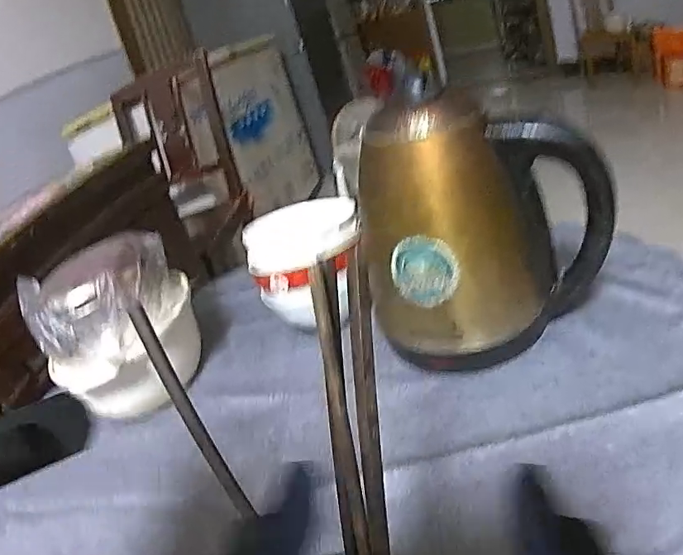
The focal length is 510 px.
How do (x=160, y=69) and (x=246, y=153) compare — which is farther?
(x=246, y=153)

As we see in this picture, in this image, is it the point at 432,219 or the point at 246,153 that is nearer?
the point at 432,219

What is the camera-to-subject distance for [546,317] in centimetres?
40.8

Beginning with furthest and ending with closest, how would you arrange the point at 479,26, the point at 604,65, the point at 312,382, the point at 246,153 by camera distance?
the point at 479,26 → the point at 604,65 → the point at 246,153 → the point at 312,382

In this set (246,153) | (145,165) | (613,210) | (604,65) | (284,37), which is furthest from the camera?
(604,65)

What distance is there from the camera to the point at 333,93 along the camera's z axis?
299.3 cm

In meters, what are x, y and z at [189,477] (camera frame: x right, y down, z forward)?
(-0.135, 0.167, 0.401)

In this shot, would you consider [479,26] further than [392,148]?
Yes

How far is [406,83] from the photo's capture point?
0.362 metres

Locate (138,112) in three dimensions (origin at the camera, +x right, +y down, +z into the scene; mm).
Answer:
(-689, -564, 1556)

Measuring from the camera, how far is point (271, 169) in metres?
2.221

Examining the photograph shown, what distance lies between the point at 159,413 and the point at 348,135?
7.106 feet

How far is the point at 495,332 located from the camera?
0.385m

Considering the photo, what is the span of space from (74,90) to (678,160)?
274.2cm

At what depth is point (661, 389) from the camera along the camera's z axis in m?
0.320

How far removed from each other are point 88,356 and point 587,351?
449 millimetres

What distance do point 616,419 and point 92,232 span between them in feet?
2.489

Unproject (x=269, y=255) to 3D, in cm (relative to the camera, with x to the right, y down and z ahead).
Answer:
(-6.6, -2.1, 47.0)

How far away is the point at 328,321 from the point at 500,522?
19.6cm

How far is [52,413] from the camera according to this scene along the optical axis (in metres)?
0.128

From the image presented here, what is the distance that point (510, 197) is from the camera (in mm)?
356

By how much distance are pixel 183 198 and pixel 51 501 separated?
1.311 m

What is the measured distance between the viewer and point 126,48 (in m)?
2.198
